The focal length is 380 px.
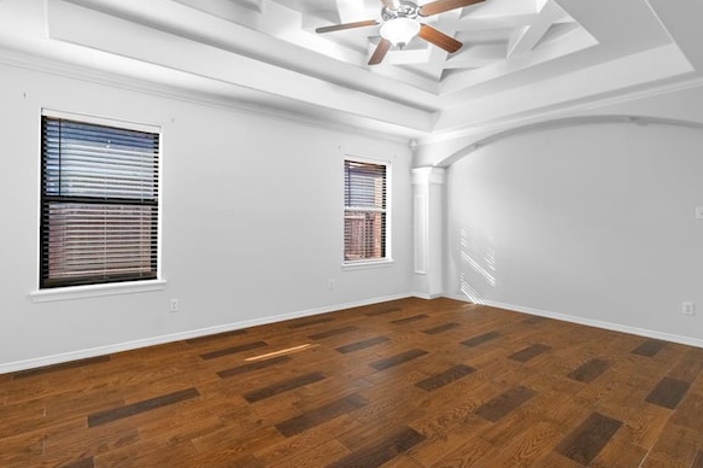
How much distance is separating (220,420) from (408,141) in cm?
497

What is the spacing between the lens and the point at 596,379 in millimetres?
2961

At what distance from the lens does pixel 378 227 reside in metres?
6.01

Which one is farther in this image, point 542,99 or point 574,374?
point 542,99

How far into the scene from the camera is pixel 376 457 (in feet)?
6.33

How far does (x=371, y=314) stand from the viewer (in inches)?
198

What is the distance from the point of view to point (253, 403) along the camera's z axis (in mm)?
2497

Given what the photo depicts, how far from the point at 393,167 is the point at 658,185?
3.27 meters

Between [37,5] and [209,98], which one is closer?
[37,5]

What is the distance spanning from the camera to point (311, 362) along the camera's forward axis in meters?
3.26

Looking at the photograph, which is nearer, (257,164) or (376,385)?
(376,385)

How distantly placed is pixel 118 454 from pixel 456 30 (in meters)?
4.05

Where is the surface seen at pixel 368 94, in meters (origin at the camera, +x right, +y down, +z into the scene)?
(0.21, -1.74, 4.73)

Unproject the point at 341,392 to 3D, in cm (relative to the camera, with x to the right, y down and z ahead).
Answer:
(-7, 114, 268)

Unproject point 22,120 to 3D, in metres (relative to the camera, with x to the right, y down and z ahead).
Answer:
(-2.72, -0.94, 3.03)

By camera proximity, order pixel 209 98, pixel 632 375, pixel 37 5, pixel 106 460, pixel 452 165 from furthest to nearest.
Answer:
1. pixel 452 165
2. pixel 209 98
3. pixel 632 375
4. pixel 37 5
5. pixel 106 460

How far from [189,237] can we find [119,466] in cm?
244

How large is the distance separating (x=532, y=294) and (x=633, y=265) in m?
1.19

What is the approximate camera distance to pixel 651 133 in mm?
4129

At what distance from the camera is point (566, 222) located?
4770mm

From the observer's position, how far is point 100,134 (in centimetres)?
347

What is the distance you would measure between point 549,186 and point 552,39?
1.86 meters

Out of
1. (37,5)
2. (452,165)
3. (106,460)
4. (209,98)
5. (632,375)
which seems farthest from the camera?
(452,165)
